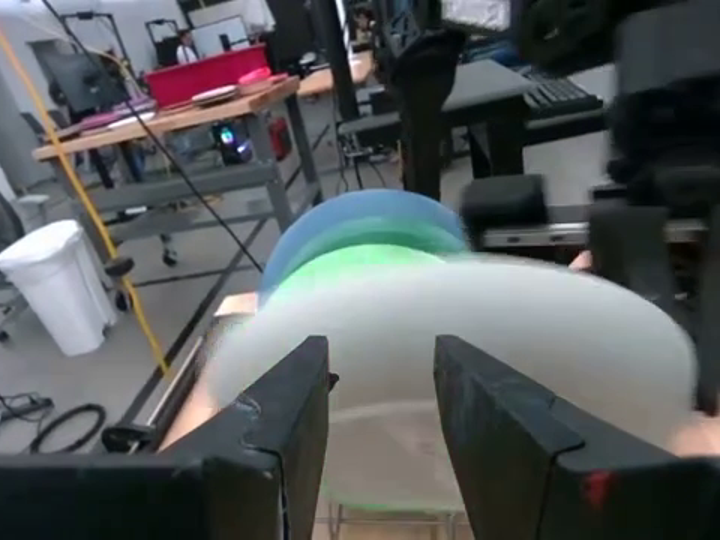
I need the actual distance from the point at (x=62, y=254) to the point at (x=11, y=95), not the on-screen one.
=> ~413.9 cm
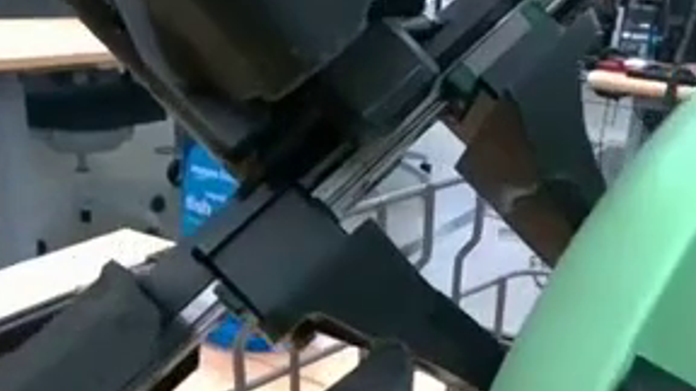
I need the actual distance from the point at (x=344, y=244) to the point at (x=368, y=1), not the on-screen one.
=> ~5.5 cm
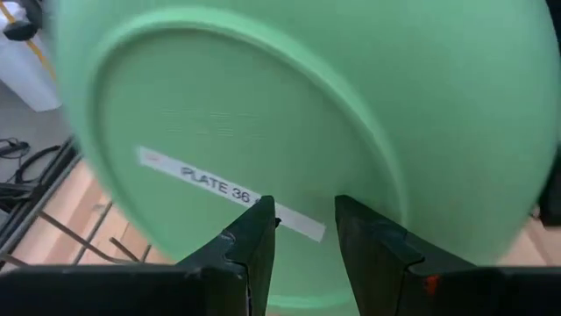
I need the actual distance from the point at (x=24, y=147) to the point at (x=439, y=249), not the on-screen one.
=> ~244.6 cm
